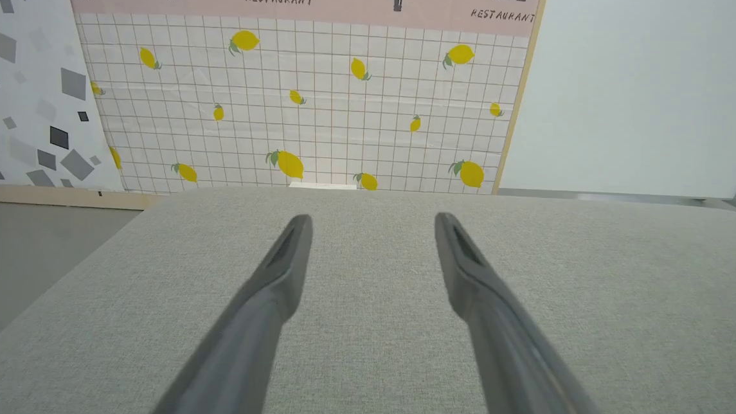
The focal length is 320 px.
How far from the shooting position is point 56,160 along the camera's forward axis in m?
0.962

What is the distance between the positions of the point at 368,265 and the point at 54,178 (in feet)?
4.151

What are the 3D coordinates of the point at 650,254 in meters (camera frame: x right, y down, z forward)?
(0.340, 0.058, 0.372)

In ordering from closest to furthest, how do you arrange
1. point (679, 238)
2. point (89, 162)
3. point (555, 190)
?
point (679, 238) → point (89, 162) → point (555, 190)

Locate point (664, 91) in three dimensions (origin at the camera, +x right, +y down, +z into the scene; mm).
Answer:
(1051, -408, 1077)

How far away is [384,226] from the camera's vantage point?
1.290 ft

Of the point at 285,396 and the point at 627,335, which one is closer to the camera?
the point at 285,396

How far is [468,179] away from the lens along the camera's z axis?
102.4 cm

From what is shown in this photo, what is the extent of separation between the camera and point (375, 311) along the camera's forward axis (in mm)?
273

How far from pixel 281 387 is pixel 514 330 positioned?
0.202 m

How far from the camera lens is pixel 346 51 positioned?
83.4 cm

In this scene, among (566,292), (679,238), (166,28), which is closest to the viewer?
(566,292)

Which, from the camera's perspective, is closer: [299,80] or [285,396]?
[285,396]

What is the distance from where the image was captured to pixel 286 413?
204 mm

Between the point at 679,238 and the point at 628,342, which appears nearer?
the point at 628,342

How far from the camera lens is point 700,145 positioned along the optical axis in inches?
46.29

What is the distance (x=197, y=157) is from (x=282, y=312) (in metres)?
1.044

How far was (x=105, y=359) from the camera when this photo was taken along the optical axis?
0.747 feet

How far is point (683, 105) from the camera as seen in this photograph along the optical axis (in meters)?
1.100

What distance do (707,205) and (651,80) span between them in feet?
2.227

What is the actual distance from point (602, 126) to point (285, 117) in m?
1.119

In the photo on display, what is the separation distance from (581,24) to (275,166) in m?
1.073

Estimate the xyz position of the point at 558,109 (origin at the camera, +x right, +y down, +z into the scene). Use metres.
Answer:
(0.672, -0.345, 1.101)
